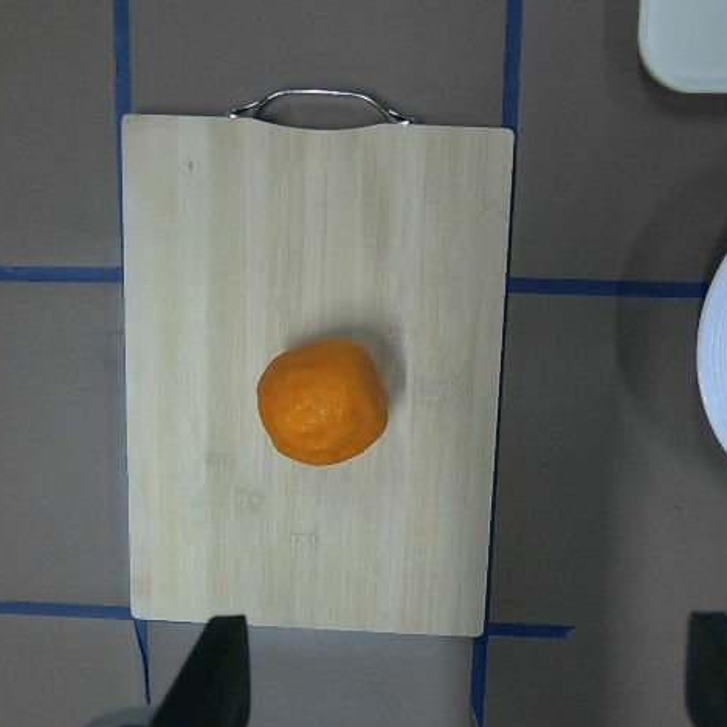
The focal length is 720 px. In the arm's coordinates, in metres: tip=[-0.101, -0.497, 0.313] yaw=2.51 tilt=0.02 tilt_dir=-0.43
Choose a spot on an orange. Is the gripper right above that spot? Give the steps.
Orange: pixel (320, 403)
Spot straight below the gripper: (438, 406)
Gap right in the image ≈ -0.066 m
Gap up in the image ≈ 0.015 m
Image right, in the arm's axes = (cos(yaw), sin(yaw)) = (cos(2.51), sin(2.51)) = (-0.807, 0.590)
Image up, in the arm's axes = (-sin(yaw), cos(yaw)) = (-0.590, -0.807)
Move = gap right * image right + gap up * image up = -0.066 * (-0.807, 0.590) + 0.015 * (-0.590, -0.807) = (0.044, -0.051) m
New position = tip + move = (-0.101, -0.497) + (0.044, -0.051) = (-0.057, -0.548) m
Length of the move = sqrt(0.044^2 + (-0.051)^2) = 0.067 m
Lined up (within 0.02 m)? 0.067 >= 0.02, so no
